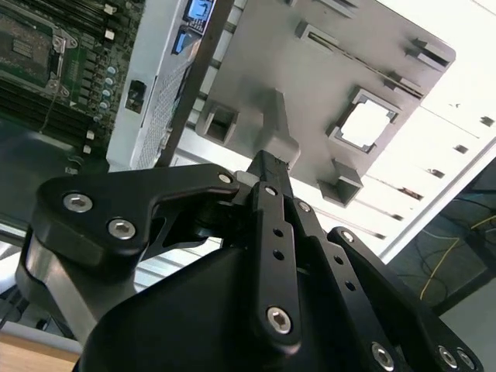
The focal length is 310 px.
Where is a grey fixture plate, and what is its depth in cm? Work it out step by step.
Position in the image: (266, 58)
Endpoints: (230, 43), (406, 120)
Apparent size = sqrt((406 - 230)^2 + (120 - 43)^2) = 192 px
Real size: about 21.6 cm
Depth = focal length * real size / apparent size = 310 * 21.6 / 192 = 34.9 cm
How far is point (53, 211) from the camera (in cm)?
6.7
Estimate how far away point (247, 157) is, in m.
0.389
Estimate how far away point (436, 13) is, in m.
0.300
